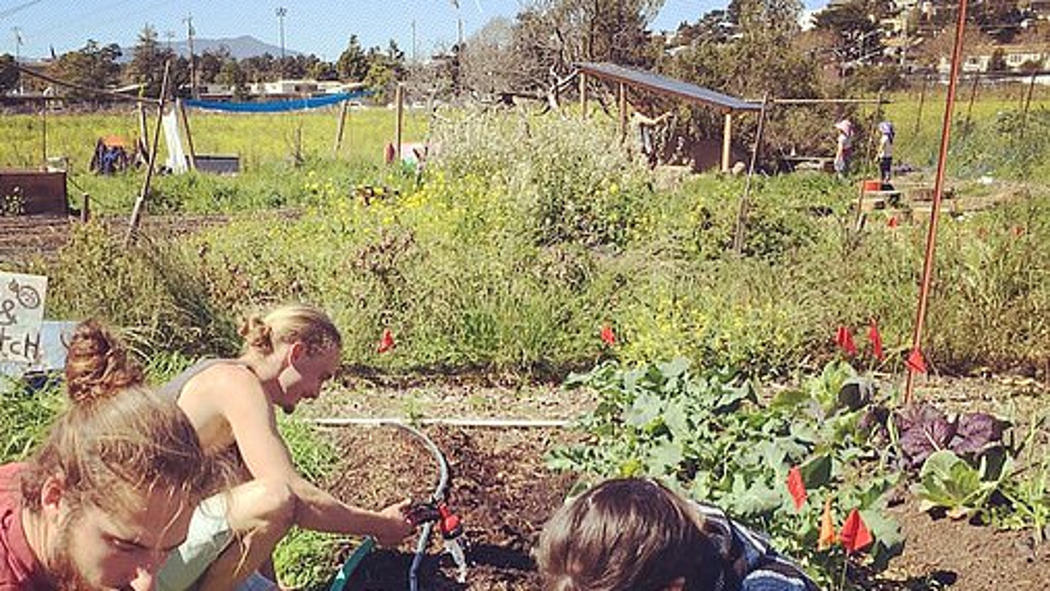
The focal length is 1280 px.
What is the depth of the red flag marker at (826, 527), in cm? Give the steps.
Opposite edges: (829, 500), (824, 549)
Physical size across the view ~ 12.3 cm
Size in the image = sqrt((829 - 824)**2 + (549 - 500)**2) = 49 px
Depth = focal length * physical size / size in the image = 1280 * 12.3 / 49 = 321.3 cm
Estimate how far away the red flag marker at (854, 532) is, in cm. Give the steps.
Opposite edges: (855, 509), (855, 553)
Physical size across the view ~ 10.3 cm
Size in the image = 553 - 509 = 44 px
Depth = focal length * physical size / size in the image = 1280 * 10.3 / 44 = 299.6 cm
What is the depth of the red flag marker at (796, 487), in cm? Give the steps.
Opposite edges: (790, 467), (801, 509)
Physical size across the view ~ 10.7 cm
Size in the image = sqrt((801 - 790)**2 + (509 - 467)**2) = 43 px
Depth = focal length * physical size / size in the image = 1280 * 10.7 / 43 = 318.5 cm
